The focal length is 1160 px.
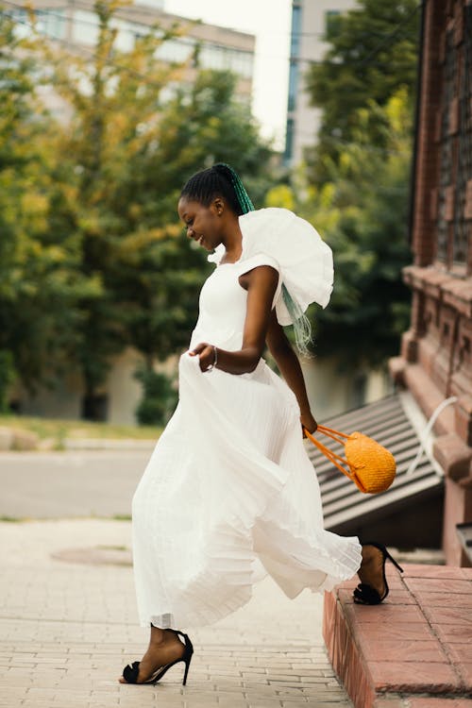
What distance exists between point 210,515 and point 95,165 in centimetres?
2983

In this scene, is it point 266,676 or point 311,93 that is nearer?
point 266,676

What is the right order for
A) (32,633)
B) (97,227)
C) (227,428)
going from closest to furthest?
(227,428), (32,633), (97,227)

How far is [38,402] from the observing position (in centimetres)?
3522

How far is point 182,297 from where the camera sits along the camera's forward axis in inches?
1369

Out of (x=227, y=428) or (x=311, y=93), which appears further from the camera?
(x=311, y=93)

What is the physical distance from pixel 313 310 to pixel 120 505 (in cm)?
2415

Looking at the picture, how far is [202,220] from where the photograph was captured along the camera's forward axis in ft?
14.9

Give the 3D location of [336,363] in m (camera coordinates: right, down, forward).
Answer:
(3.63, 0.36, 41.78)

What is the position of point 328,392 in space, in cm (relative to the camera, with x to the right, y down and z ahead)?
(339, 141, 4266)

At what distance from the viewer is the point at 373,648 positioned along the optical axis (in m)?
4.07

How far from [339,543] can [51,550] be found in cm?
561

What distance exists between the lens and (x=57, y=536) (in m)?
10.7

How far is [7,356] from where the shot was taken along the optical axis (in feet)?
91.9

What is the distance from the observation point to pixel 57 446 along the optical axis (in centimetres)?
1961

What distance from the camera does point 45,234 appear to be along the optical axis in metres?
31.8

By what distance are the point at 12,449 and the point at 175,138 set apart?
16892 millimetres

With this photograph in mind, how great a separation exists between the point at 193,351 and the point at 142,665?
1.25 m

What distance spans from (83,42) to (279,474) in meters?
62.7

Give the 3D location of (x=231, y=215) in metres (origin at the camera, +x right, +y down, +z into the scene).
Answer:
(-0.02, -0.55, 4.59)

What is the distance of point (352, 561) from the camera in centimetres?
457

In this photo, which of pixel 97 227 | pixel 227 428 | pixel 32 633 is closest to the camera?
pixel 227 428

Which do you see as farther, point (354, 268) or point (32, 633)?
point (354, 268)
